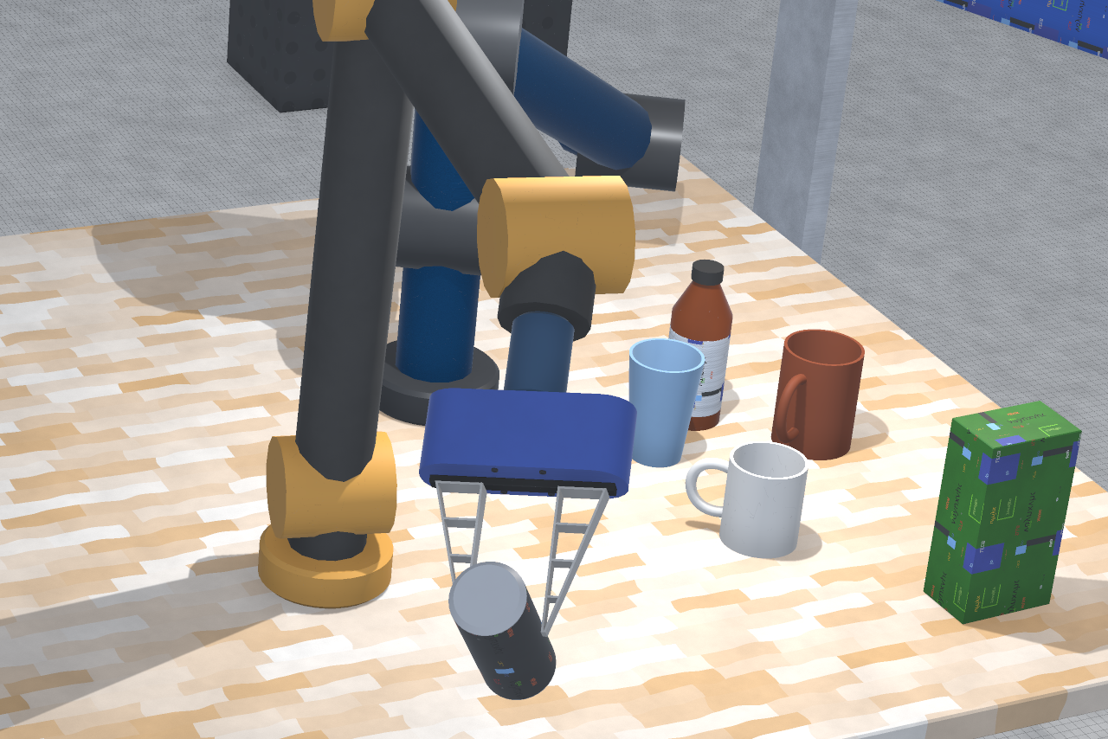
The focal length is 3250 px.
the depth at the bottle seen at column 707, row 334? Measure in meters. A rough figure will do. Answer in JSON.
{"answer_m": 3.0}
the depth at the mug seen at column 818, row 393? Measure in meters. A rough figure will do. Answer in JSON.
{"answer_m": 3.0}
the depth at the can seen at column 502, row 630? Measure in meters. A rough figure will do. Answer in JSON.
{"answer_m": 2.1}
the depth at pixel column 172, row 378? Measure in meters. A rough figure will do. Answer in JSON.
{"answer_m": 3.1}
the depth at pixel column 286, row 665? Measure in meters. A rough figure will do. Answer in JSON.
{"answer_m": 2.7}
the depth at pixel column 789, row 114? Measure in meters. A rough figure will do. Answer in JSON.
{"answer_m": 4.5}
